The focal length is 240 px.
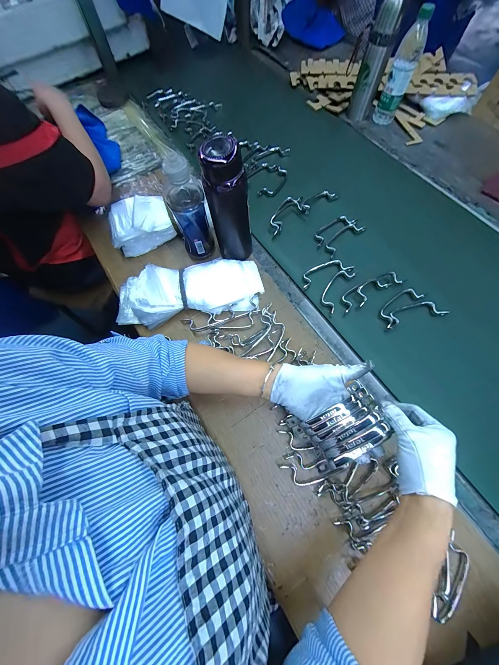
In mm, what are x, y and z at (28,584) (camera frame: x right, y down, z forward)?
(-123, 141, 135)

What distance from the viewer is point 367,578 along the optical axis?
27.5cm

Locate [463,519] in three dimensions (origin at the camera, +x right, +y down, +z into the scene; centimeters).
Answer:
(34.5, 30.1, 38.9)

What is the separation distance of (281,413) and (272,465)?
0.291ft

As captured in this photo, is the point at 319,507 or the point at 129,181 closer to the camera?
the point at 319,507

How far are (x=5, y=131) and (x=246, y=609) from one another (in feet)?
2.649

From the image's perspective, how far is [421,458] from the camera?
28.9 centimetres

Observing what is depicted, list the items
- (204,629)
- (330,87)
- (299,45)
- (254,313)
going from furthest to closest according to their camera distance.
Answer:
1. (299,45)
2. (330,87)
3. (254,313)
4. (204,629)

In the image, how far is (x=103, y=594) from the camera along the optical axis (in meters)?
0.143

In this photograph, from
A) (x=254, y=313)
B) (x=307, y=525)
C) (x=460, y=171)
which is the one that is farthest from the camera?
(x=460, y=171)

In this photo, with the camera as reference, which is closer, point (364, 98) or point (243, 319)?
point (243, 319)

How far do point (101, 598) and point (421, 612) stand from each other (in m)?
0.297

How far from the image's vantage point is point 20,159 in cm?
44.8

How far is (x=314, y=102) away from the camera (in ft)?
2.680

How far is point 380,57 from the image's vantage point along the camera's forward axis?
0.657 metres

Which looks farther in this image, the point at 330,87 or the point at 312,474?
the point at 330,87

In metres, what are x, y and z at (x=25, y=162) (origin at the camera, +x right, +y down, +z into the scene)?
(-0.424, -0.322, 0.456)

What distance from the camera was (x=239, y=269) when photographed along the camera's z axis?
1.767ft

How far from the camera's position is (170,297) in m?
0.518

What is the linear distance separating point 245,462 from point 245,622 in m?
0.232

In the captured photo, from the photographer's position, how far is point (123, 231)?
0.552 meters

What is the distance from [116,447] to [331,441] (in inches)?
10.77

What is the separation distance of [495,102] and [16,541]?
150.9 cm
